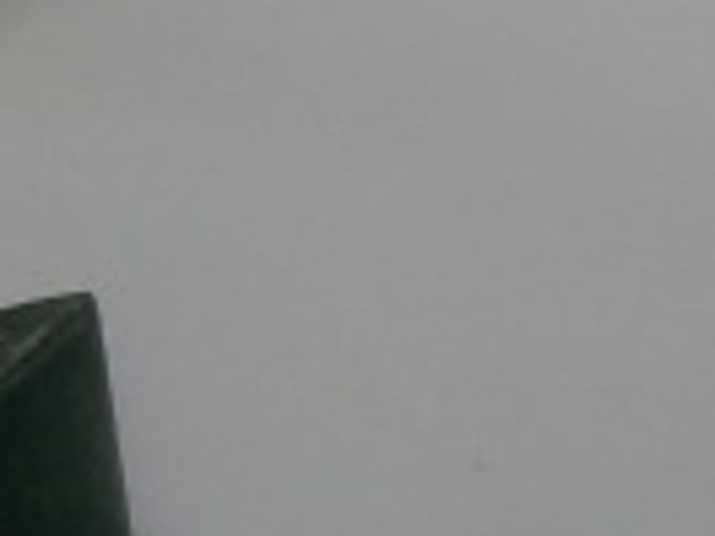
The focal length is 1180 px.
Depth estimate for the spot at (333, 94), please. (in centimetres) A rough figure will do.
38
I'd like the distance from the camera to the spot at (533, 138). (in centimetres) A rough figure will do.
34
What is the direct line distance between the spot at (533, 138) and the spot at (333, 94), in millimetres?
73
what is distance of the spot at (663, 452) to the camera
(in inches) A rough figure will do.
9
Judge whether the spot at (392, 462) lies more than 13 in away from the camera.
nope
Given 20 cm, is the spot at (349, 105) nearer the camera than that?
nope
